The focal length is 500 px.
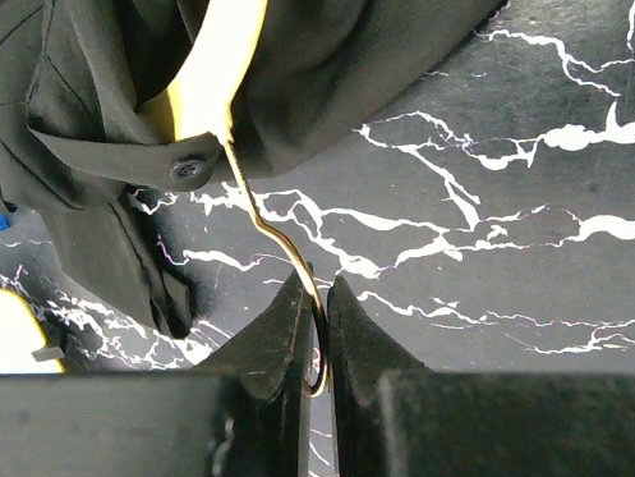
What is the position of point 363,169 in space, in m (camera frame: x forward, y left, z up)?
(0.207, -0.019, 0.029)

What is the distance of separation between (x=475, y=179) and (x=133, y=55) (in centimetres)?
12.5

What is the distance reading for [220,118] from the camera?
0.153m

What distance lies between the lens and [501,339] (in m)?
0.214

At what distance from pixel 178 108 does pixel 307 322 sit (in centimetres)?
9.0

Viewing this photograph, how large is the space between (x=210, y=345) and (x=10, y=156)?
185mm

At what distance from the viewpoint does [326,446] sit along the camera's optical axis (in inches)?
13.49

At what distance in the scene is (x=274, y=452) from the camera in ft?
0.177

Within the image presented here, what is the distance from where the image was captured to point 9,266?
51.2cm

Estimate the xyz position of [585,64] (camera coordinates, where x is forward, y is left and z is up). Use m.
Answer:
(0.142, -0.079, 0.051)

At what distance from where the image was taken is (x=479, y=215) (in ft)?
0.618

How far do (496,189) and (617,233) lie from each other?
0.137 feet

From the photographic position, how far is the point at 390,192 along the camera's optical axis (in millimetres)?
205

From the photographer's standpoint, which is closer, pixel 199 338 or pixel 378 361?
pixel 378 361

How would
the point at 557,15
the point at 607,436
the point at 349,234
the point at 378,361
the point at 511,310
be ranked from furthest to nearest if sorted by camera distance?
the point at 349,234 → the point at 511,310 → the point at 557,15 → the point at 378,361 → the point at 607,436

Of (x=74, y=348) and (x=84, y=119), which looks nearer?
(x=84, y=119)

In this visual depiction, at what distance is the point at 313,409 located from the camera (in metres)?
0.325
